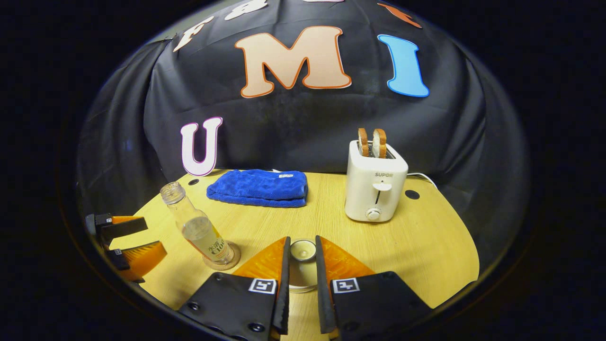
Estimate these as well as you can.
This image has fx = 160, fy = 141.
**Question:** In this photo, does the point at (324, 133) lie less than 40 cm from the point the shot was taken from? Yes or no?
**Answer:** no

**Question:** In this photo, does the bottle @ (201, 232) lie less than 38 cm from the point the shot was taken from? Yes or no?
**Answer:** yes

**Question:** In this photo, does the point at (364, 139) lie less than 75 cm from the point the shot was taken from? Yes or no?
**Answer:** yes

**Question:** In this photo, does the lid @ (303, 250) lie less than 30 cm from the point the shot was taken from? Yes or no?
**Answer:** yes

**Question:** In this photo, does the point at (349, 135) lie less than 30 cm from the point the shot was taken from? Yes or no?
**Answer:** no

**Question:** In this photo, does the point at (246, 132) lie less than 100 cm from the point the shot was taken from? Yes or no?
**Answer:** yes

